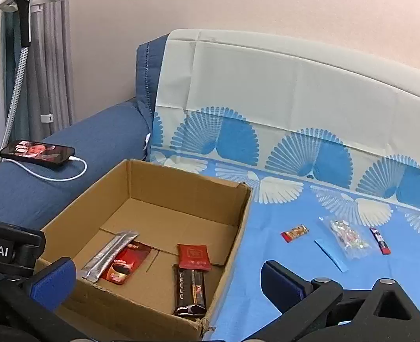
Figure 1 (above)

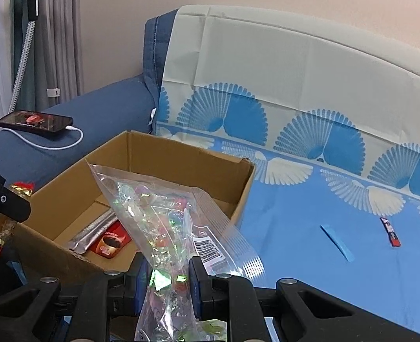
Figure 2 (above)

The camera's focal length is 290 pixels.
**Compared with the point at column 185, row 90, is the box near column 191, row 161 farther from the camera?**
No

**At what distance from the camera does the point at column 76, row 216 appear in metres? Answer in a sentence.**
In camera coordinates, the point at column 76, row 216 has a depth of 0.49 m.

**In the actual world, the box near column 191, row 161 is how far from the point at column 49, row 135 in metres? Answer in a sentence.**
Going straight from the box near column 191, row 161 to the point at column 49, row 135 covers 0.29 m.

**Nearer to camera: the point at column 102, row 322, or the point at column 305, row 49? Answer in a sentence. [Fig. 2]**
Of the point at column 102, row 322 and the point at column 305, row 49, the lower depth value goes to the point at column 102, row 322.

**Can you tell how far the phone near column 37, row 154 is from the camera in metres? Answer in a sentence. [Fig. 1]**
The scene depth at the phone near column 37, row 154 is 0.52 m.

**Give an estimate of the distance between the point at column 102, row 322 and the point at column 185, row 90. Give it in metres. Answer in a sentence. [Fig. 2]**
A string stretched from the point at column 102, row 322 to the point at column 185, row 90 would measure 0.83 m.

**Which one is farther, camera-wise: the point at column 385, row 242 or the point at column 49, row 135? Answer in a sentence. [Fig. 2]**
Of the point at column 385, row 242 and the point at column 49, row 135, the more distant from the viewpoint is the point at column 385, row 242.

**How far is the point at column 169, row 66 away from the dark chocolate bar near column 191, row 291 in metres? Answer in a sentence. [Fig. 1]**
Measured point to point, the point at column 169, row 66 and the dark chocolate bar near column 191, row 291 are 0.66 m apart.

